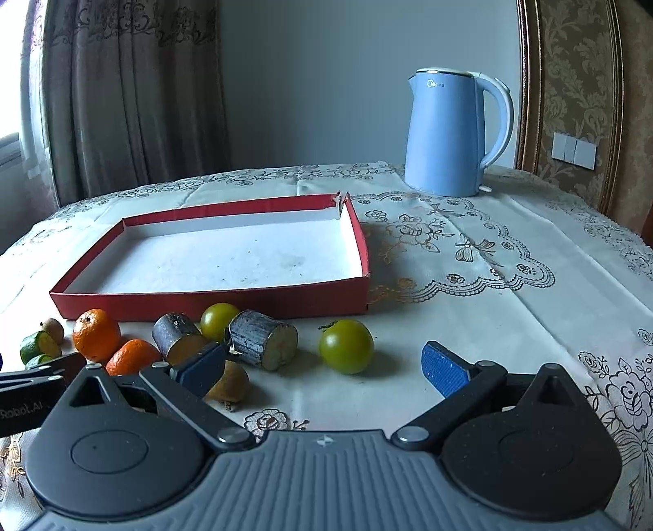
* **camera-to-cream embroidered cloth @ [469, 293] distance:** 10.3 in
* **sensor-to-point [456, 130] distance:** 17.5 in
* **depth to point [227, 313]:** 8.0 in
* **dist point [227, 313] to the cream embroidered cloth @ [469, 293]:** 8.3 in
